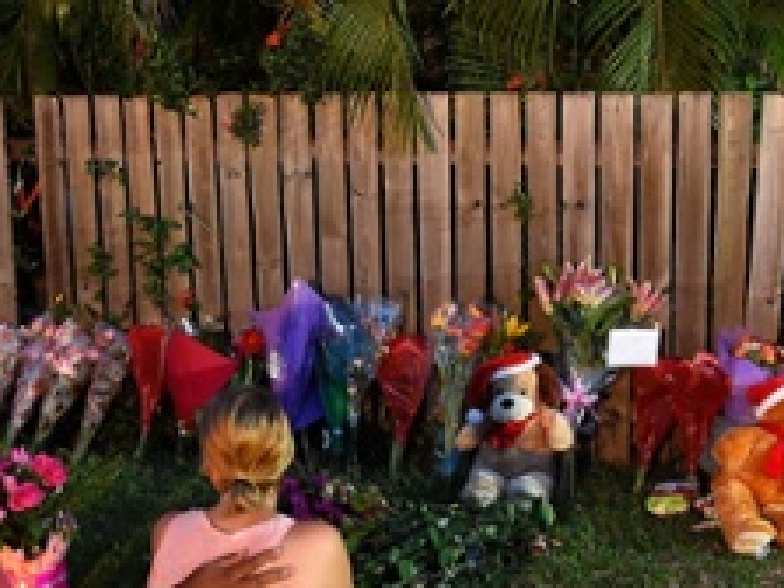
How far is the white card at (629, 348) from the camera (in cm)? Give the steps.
Edges: (606, 348), (659, 348)
Physical size ≈ 19.6 cm
Size in pixels = 659 - 606 = 53 px
Focal length ≈ 1660 px
Depth = focal length · physical size / size in pixels = 1660 · 19.6 / 53 = 613.9 cm
